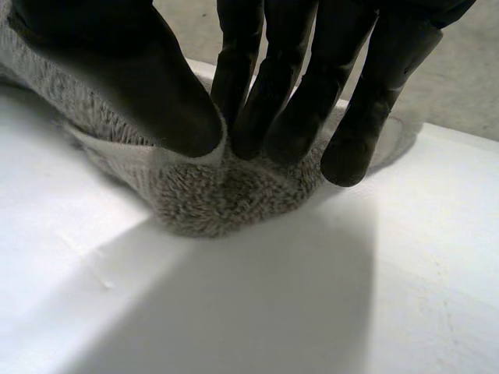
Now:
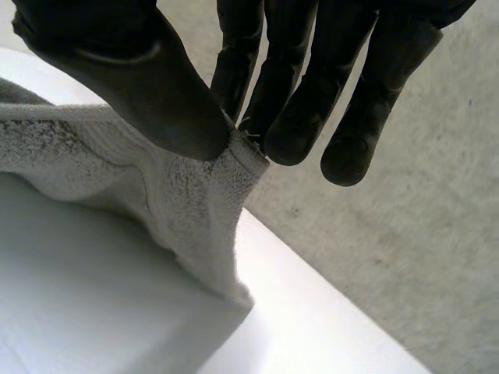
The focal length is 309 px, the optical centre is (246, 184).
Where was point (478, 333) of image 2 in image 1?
out of view
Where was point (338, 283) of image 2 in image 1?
[473, 128]
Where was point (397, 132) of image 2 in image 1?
out of view
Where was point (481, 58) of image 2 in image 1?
out of view
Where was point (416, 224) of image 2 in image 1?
out of view
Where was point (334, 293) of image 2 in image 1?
[476, 138]
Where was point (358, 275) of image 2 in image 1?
[497, 107]
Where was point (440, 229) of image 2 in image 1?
out of view
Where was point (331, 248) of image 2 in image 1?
[452, 92]
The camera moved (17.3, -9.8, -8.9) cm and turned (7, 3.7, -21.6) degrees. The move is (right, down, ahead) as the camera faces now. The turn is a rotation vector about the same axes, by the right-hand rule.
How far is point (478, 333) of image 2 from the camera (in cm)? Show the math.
In image 1: out of view, so can't triangulate
Depth: about 56.7 cm
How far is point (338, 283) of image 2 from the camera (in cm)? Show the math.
In image 1: (473, 128)
Lens distortion: small
Corrected for the turn = (473, 128) rotated by (-7, -3.7, 21.6) degrees = (442, 247)
Shift in x = 442 - 338 = 104 px
Pixels from centre = 442 - 246 = 196 px
Depth = (focal length * move right - pixels from centre * move ahead) / shift = (309 * 17.3 - 196 * (-8.9)) / 104 = (5345.7 - (-1744.4)) / 104 = 7090.1 / 104 = 68.2 cm
